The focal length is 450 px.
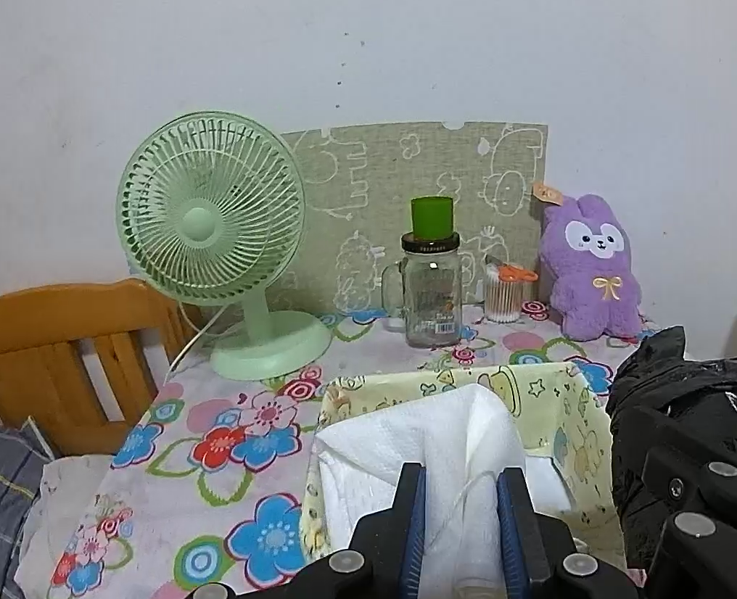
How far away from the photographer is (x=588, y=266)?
1.788 ft

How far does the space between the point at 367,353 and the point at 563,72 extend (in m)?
0.500

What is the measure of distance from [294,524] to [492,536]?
27.2 cm

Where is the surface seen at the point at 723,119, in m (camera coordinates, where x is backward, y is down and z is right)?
(-0.546, -0.346, 0.581)

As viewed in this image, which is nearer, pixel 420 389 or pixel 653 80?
pixel 420 389

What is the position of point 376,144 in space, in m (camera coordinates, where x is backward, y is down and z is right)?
(-0.622, -0.224, 0.004)

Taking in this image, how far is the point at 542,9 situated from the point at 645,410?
25.55 inches

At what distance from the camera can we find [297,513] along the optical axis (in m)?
0.335

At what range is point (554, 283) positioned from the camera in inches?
23.05

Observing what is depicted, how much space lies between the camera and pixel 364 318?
680 millimetres

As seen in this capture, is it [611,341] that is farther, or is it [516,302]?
[516,302]

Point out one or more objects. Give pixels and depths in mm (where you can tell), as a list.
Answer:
- wooden bed headboard (40, 354)
- green cup (431, 215): 524 mm

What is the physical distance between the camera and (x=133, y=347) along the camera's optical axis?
0.717 metres

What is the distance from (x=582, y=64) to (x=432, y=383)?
544 millimetres

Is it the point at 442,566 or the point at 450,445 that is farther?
the point at 450,445

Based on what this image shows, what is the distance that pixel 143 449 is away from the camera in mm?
436

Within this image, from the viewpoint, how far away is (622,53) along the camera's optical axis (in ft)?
1.752

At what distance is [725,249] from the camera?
2.073ft
